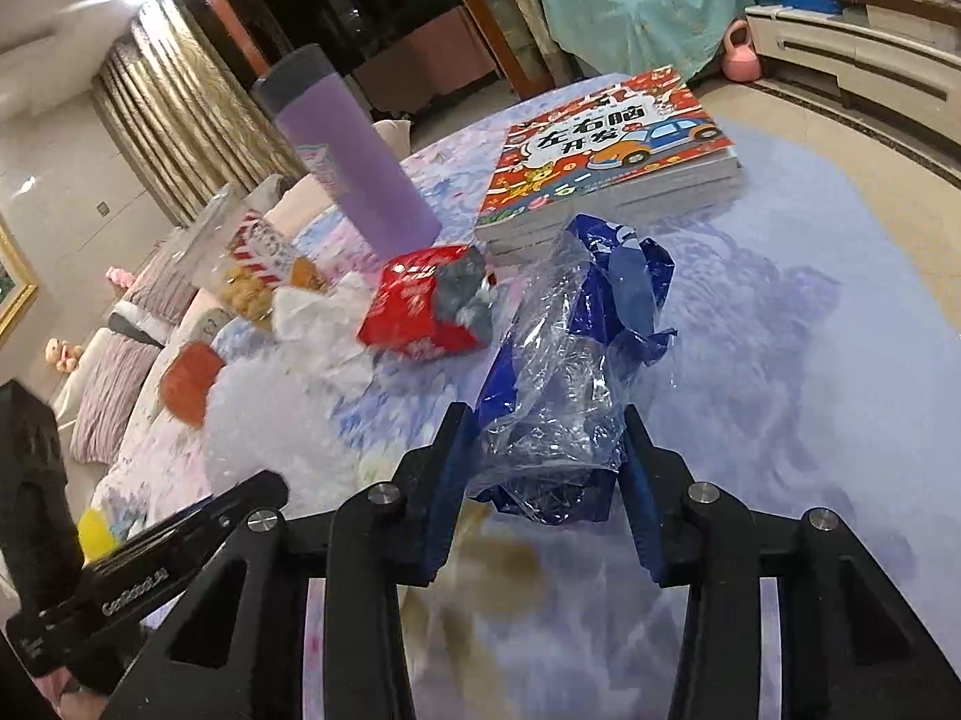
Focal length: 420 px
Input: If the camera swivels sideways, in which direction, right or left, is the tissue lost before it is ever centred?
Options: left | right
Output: right
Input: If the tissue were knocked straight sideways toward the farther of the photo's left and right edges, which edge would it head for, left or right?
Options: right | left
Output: right
